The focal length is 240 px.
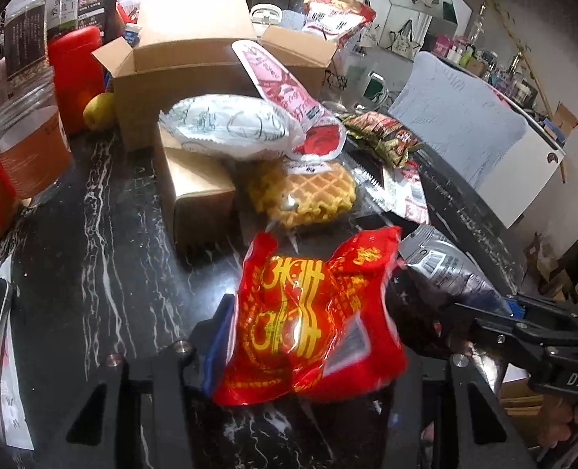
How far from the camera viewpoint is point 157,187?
18.4 centimetres

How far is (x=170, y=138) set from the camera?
5.76 inches

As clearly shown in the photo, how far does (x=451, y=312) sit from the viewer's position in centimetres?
10.4

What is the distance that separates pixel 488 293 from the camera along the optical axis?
95mm

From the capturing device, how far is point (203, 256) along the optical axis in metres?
0.152

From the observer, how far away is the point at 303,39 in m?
0.263

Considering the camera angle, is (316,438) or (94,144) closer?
(316,438)

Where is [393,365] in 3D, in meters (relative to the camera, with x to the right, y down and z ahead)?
(0.034, 0.042, 0.064)

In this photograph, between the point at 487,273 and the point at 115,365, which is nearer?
the point at 115,365

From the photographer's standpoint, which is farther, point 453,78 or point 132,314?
point 453,78

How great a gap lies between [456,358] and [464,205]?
0.295 m

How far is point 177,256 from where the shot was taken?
0.485ft

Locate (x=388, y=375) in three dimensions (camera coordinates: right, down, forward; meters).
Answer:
(0.032, 0.046, 0.063)

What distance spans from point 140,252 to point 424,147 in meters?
0.448

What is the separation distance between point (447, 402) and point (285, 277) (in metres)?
0.088

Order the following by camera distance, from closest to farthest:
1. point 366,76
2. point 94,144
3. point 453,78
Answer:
point 94,144, point 366,76, point 453,78

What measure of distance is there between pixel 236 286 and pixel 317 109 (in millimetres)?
170

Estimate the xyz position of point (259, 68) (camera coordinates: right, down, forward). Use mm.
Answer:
(-27, -157, 188)

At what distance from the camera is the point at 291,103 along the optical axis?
7.58 inches

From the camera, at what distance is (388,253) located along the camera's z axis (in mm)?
101

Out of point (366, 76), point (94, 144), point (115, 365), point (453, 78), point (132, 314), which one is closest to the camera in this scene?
point (115, 365)

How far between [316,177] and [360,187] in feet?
0.246

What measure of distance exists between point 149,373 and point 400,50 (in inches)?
112.67
